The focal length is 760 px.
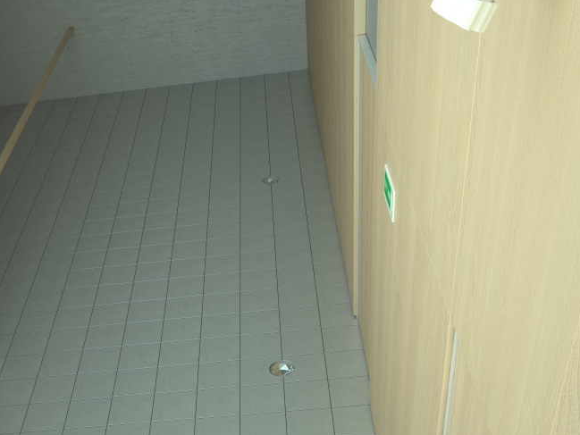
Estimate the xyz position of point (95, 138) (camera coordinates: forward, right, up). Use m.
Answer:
(10.05, -2.41, 0.95)

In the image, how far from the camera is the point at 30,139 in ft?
33.5

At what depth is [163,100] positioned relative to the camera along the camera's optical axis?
1098 centimetres

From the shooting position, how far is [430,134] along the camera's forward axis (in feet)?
9.52

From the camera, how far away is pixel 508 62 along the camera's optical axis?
1.97 m

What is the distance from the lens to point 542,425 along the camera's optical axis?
1.65 meters

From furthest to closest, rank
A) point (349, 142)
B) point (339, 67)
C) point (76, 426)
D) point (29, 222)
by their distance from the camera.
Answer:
point (29, 222) > point (339, 67) > point (349, 142) > point (76, 426)

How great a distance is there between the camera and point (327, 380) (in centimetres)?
553

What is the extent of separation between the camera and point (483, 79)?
2.19 meters

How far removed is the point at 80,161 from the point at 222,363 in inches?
177

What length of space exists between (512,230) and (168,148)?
26.0 ft

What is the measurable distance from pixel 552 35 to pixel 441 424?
1.57 meters

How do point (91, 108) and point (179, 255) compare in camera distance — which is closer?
point (179, 255)

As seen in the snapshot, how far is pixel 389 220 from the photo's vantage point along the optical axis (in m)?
3.99

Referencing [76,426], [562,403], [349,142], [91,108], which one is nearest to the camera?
[562,403]

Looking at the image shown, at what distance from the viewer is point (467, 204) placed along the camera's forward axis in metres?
2.35

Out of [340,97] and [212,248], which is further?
[212,248]

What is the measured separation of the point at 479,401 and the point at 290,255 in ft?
16.0

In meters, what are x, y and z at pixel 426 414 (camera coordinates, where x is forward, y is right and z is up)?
(3.06, 0.56, -0.77)

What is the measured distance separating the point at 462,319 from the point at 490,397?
1.22 ft

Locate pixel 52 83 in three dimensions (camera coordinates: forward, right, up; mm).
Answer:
(11329, -3266, 1763)

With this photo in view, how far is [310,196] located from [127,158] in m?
2.49

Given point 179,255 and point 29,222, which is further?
point 29,222
